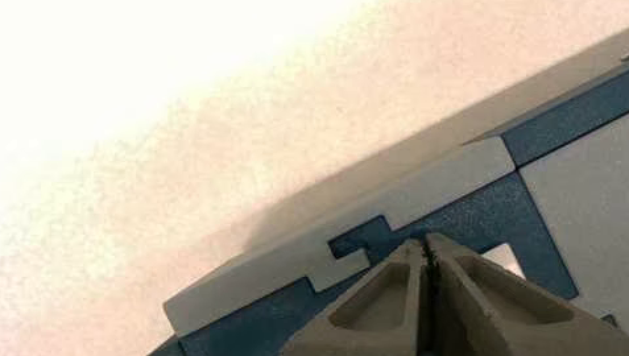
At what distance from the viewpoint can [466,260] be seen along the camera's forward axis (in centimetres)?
11.6

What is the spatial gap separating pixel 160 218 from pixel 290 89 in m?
0.073

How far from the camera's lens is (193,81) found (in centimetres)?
23.2

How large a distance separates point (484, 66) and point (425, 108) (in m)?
0.029

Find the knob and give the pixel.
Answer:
(505, 260)

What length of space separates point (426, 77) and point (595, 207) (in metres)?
0.101

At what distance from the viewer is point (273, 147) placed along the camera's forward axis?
23.0cm

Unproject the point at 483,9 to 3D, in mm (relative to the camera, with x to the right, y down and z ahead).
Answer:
(68, -67, 220)

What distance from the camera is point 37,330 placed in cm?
24.1

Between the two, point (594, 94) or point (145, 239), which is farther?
point (145, 239)

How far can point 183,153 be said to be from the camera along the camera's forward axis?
0.233 m

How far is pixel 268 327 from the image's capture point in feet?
0.474

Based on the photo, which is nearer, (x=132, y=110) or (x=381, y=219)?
(x=381, y=219)

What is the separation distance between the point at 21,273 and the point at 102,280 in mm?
32

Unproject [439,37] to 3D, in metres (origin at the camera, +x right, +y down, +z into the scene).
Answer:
(0.050, -0.056, 0.222)

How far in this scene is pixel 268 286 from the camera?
14.5cm

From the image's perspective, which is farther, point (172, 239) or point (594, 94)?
point (172, 239)

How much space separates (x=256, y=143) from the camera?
9.09 inches
